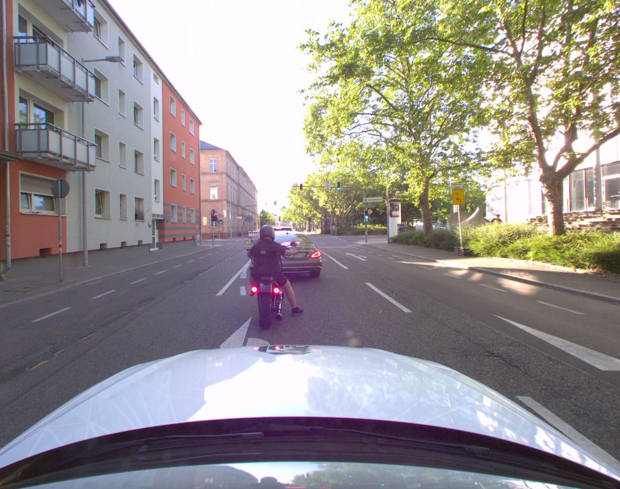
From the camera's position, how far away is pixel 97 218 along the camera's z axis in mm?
13349

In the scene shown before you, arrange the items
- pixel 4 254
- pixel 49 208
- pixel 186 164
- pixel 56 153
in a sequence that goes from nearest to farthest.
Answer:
1. pixel 4 254
2. pixel 56 153
3. pixel 49 208
4. pixel 186 164

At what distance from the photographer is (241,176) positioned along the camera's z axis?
203ft

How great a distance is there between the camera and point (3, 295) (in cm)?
727

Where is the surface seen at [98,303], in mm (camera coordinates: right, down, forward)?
(-4702, 1277, 6589)

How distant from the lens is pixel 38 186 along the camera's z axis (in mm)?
10259

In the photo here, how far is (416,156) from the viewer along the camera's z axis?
1889 centimetres

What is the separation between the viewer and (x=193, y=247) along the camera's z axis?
25209 mm

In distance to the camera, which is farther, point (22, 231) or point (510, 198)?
point (510, 198)

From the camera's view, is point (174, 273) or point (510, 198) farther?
point (510, 198)

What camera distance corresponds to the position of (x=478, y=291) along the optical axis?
313 inches

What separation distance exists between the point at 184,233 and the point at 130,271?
14218 mm

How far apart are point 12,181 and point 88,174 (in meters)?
3.94

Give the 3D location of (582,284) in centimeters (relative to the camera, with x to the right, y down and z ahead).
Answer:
(659, 94, 851)

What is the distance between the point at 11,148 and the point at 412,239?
2128 cm

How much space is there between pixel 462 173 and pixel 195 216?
22.3 m

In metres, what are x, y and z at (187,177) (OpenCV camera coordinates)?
(-10.94, -5.84, 26.36)

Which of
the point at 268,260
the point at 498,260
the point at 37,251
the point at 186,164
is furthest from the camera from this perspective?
the point at 186,164

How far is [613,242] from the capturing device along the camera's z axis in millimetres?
9673

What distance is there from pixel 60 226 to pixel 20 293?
4.42 metres

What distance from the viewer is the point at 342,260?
14562 mm

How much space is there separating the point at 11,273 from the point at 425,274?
1324 centimetres

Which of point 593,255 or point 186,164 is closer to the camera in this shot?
point 593,255
